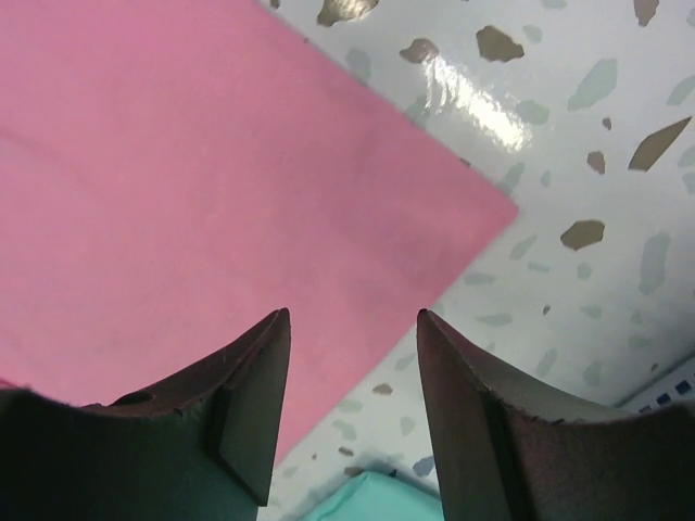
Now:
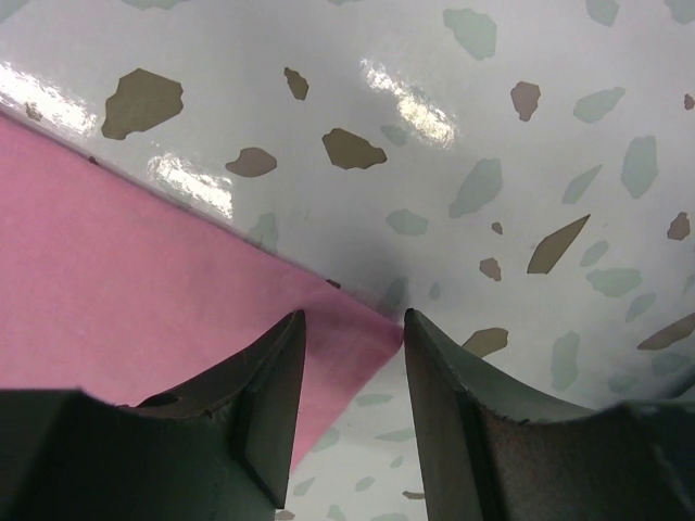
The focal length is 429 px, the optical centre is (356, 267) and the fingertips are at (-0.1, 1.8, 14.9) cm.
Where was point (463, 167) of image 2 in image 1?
[585, 65]
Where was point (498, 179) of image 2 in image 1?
[614, 78]
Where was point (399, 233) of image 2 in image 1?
[524, 121]
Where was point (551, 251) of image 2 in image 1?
[652, 149]
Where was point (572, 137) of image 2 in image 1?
[683, 41]
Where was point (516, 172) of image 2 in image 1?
[629, 72]
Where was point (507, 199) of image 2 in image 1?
[619, 96]
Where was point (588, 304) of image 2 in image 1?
[681, 205]
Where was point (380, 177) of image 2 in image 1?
[516, 70]
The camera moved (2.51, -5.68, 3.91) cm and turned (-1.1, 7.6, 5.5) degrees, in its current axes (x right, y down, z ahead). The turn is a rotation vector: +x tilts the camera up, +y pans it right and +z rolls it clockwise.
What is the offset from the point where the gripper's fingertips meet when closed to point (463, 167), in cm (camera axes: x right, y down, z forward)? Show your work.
In image 1: (585, 65)
Lens distortion: small
Corrected for the turn = (585, 65) rotated by (1.1, -7.6, -5.5) degrees = (499, 49)
Disparity in y = 49 - 167 = -118 px
Pixels from centre = 49 - 267 = -218 px
Depth = (focal length · move down - pixels from centre · move ahead) / disparity = (429 · (-5.68) - (-218) · 3.91) / (-118) = (-2436.72 - (-852.38)) / (-118) = -1584.34 / (-118) = 13.4 cm
Right of the camera = (x - centre x) · depth / focal length = (463 - 356) · 13.4 / 429 = 3.3 cm
Down from the camera = (y - centre y) · depth / focal length = (167 - 267) · 13.4 / 429 = -3.1 cm
Offset = (right, down, depth) - fingertips = (3.3, -3.1, 13.4) - (-0.1, 1.8, 14.9) = (3.4, -4.9, -1.5) cm
Between the fingers? no
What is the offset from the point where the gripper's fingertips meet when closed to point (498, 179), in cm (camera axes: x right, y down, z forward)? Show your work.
In image 1: (614, 78)
Lens distortion: small
Corrected for the turn = (614, 78) rotated by (1.1, -7.6, -5.5) degrees = (526, 61)
Disparity in y = 61 - 179 = -118 px
Pixels from centre = 61 - 267 = -206 px
Depth = (focal length · move down - pixels from centre · move ahead) / disparity = (429 · (-5.68) - (-206) · 3.91) / (-118) = (-2436.72 - (-805.46)) / (-118) = -1631.26 / (-118) = 13.8 cm
Right of the camera = (x - centre x) · depth / focal length = (498 - 356) · 13.8 / 429 = 4.6 cm
Down from the camera = (y - centre y) · depth / focal length = (179 - 267) · 13.8 / 429 = -2.8 cm
Offset = (right, down, depth) - fingertips = (4.6, -2.8, 13.8) - (-0.1, 1.8, 14.9) = (4.7, -4.6, -1.1) cm
Between the fingers? no
